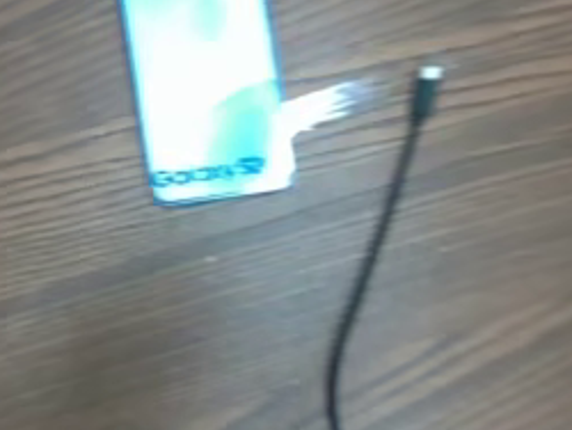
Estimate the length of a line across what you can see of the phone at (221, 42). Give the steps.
Actual size ≈ 7.4 cm
Edges: (131, 57), (271, 35)
Size in the image = sqrt((271 - 131)^2 + (57 - 35)^2) = 142 px
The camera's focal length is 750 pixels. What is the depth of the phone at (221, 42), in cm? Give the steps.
Distance = focal length * actual size / size in the image = 750 * 7.4 / 142 = 39.1 cm
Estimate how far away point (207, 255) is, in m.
0.403
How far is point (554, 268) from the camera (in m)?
0.430
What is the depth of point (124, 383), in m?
0.401
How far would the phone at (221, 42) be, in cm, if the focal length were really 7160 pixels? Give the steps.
Distance = focal length * actual size / size in the image = 7160 * 7.4 / 142 = 373.1 cm
